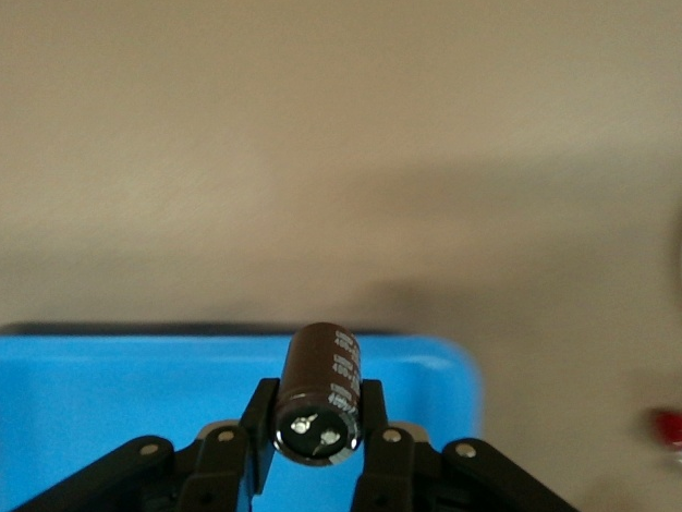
<question>What distance separates the surface at (89, 354) from the camera? In cm, please. Return JSON.</question>
<answer>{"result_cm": 24.2}</answer>
<question>Compute the norm of the vector from the surface at (89, 354) to the blue tray at (125, 407). In cm, please. Return JSON.</question>
<answer>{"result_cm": 5.2}</answer>
<question>How far from the camera would you say the capacitor at (317, 391) is? In cm, please. Return JSON.</question>
<answer>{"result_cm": 12.6}</answer>
<question>Estimate the distance from the camera to the blue tray at (125, 407). In cm, please. Return JSON.</question>
<answer>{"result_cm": 27.2}</answer>
<question>What distance is the surface at (305, 61) from the camera at? In cm, please. Return JSON.</question>
<answer>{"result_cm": 24.6}</answer>
